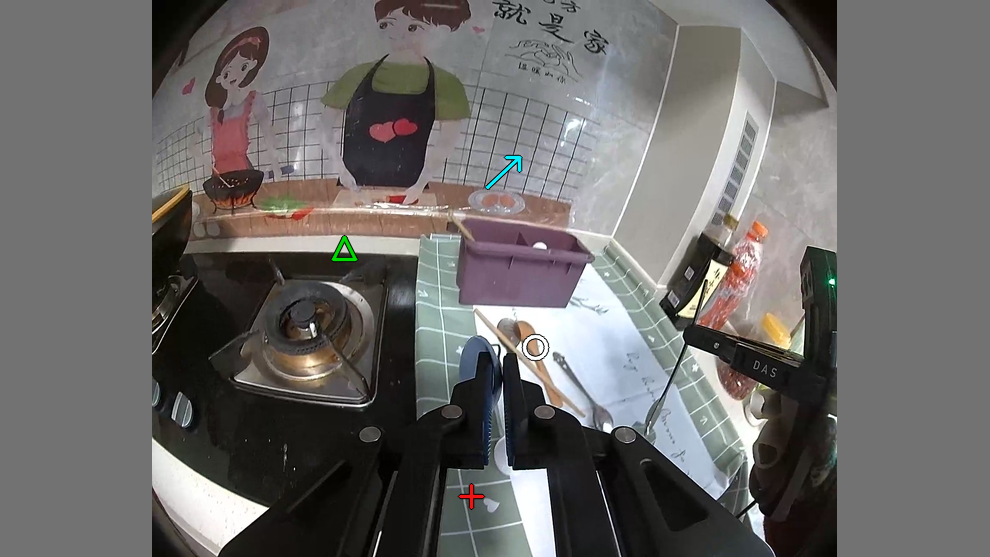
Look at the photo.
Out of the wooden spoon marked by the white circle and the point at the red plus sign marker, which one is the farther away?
wooden spoon marked by the white circle

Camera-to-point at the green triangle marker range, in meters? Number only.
0.431

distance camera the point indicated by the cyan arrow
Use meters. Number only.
0.460

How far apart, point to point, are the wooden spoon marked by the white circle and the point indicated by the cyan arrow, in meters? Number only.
0.349

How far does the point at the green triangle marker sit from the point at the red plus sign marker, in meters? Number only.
0.446

